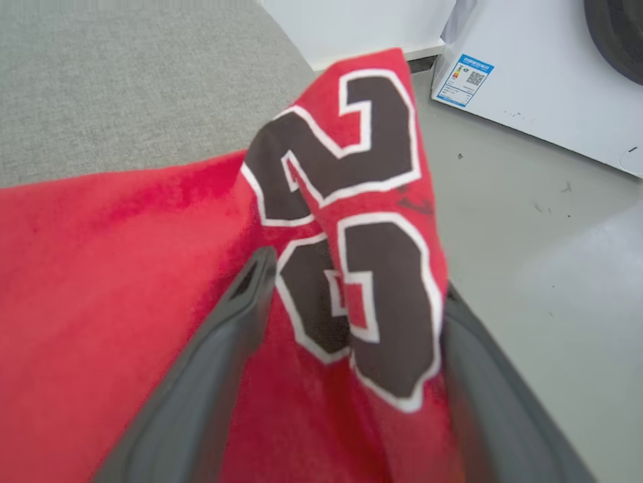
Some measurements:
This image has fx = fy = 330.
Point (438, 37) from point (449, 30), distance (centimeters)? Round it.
3 cm.
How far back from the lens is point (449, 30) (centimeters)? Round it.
67 cm.
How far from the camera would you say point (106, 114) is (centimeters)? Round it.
17 cm.
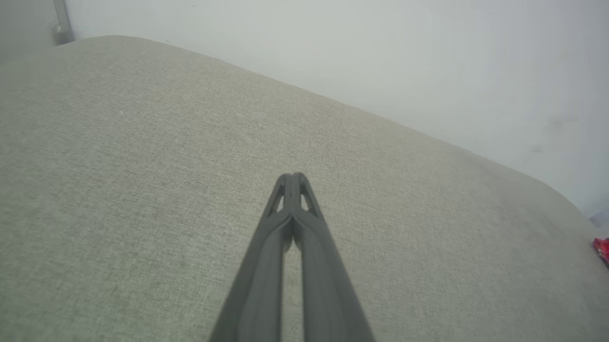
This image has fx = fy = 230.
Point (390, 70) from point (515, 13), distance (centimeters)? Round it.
29 cm.
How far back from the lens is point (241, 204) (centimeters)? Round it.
20 cm.
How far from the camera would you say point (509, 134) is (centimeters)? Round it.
68 cm.
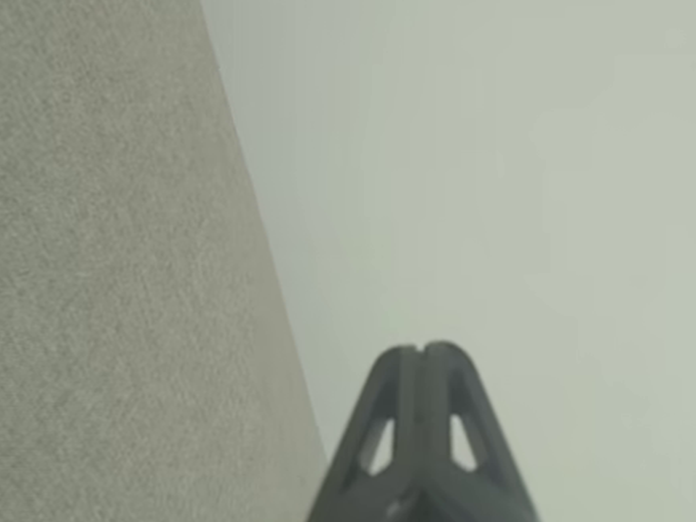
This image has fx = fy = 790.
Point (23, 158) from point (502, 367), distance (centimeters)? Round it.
57 cm.
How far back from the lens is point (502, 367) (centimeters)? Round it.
74 cm.
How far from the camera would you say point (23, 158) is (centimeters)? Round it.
24 cm.
